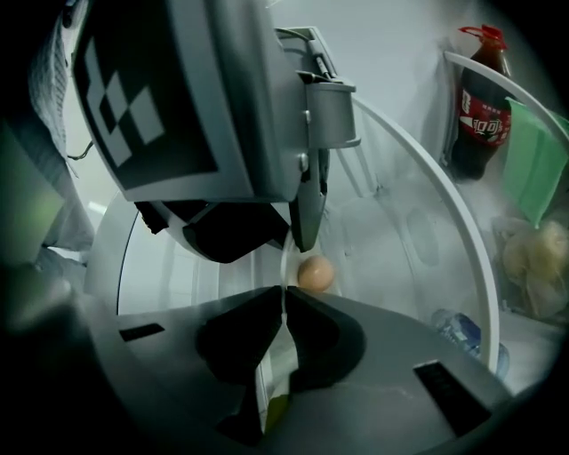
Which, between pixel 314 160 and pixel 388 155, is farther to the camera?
pixel 388 155

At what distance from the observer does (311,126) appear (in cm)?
6.3

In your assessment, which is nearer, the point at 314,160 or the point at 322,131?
the point at 322,131

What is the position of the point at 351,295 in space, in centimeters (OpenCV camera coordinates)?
(16.3, 17.6, 29.4)

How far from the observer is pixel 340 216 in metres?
0.379

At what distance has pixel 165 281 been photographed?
0.154m

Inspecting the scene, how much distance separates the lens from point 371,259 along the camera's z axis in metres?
0.294

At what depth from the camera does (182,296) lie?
166 mm

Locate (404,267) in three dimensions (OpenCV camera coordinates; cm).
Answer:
(26.7, 9.7, 23.7)

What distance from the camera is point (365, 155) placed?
0.714 ft

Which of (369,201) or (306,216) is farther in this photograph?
(369,201)

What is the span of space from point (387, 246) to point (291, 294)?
30.9 cm

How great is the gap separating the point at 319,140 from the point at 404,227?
0.330 m

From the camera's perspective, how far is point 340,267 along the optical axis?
1.089ft

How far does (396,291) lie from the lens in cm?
23.5

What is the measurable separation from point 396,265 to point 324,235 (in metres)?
0.197

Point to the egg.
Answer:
(316, 274)

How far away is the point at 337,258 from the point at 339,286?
0.075m
